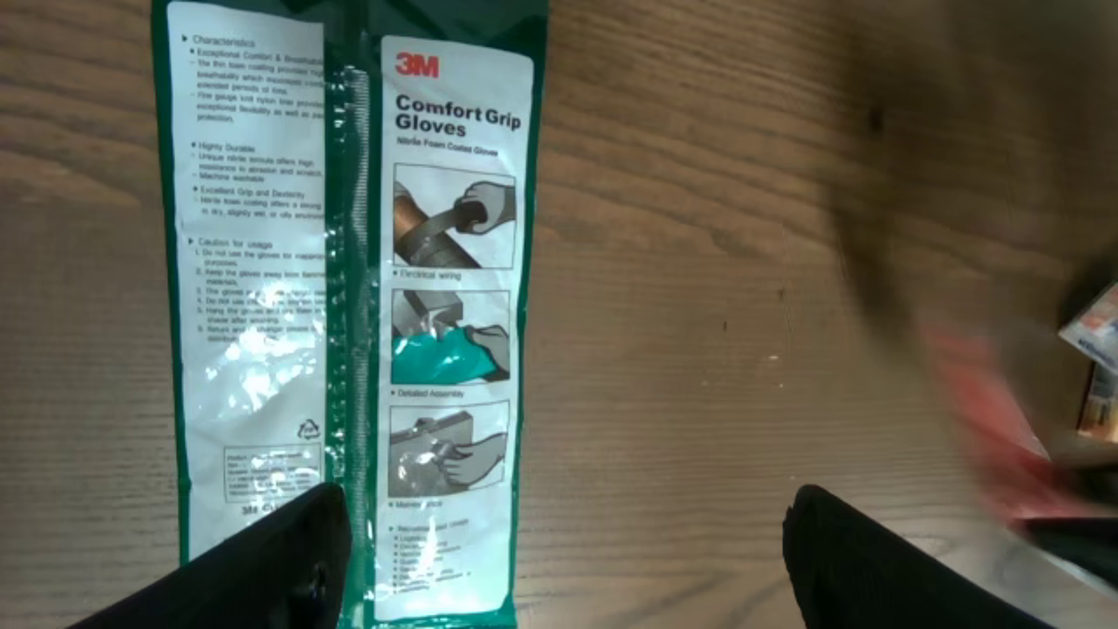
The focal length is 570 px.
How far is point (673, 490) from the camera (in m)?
0.302
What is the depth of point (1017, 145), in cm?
34.5
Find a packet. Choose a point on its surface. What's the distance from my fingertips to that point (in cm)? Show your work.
Where the fingertips would meet: pixel (557, 516), depth ≈ 9.5 cm
Packet: pixel (351, 107), depth ≈ 20.6 cm
Forward = object depth - fingertip depth = 20.6 - 9.5 = 11.1 cm
Right of the fingertips ≈ -7.6 cm
Down from the fingertips ≈ -11.0 cm
Total distance = √(forward² + right² + down²) = √(11.1² + (-7.6)² + (-11.0)²) = 17.4 cm
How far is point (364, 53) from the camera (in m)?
0.206
